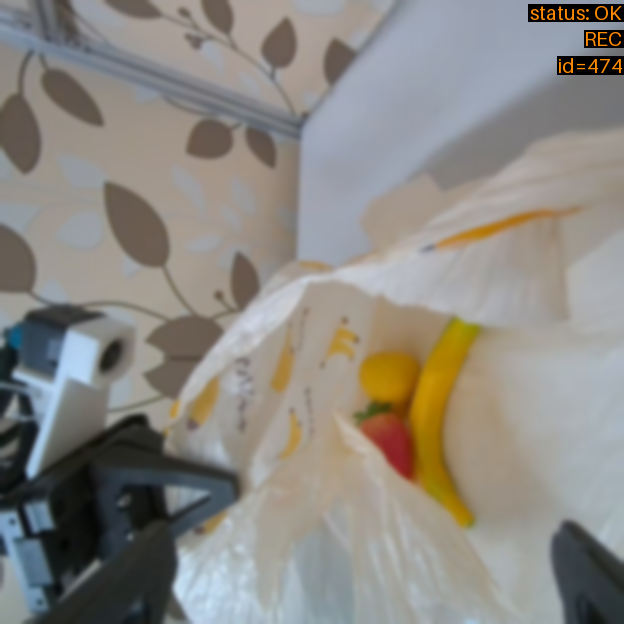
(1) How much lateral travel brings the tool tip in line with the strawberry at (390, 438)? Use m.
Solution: My estimate is 0.028 m to the right.
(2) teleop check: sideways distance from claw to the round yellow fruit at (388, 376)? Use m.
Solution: Something like 0.030 m to the right.
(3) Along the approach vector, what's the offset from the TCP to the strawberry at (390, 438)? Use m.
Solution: It's 0.224 m.
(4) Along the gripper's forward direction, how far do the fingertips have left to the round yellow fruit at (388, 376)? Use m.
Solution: 0.272 m forward.
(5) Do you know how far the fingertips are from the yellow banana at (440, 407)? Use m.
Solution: The gap is 0.294 m.
